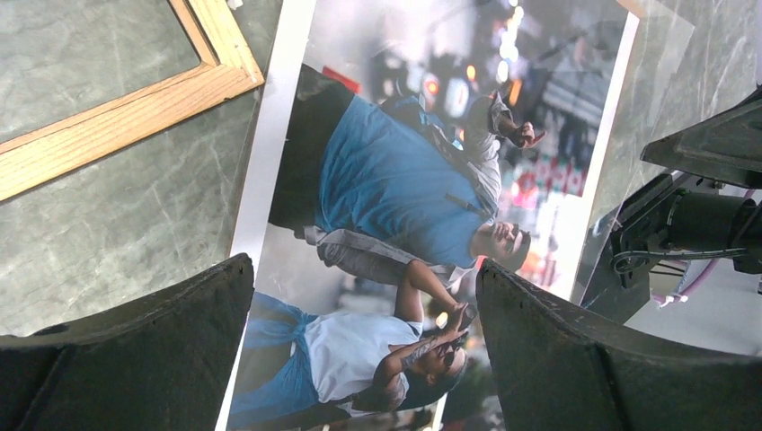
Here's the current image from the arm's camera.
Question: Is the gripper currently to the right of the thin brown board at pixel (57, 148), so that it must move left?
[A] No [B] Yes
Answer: [B]

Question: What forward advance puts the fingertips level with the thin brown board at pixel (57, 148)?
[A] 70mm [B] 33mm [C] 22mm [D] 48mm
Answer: [D]

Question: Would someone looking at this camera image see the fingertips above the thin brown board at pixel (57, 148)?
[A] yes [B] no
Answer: [B]

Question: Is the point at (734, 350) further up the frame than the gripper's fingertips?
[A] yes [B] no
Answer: [B]

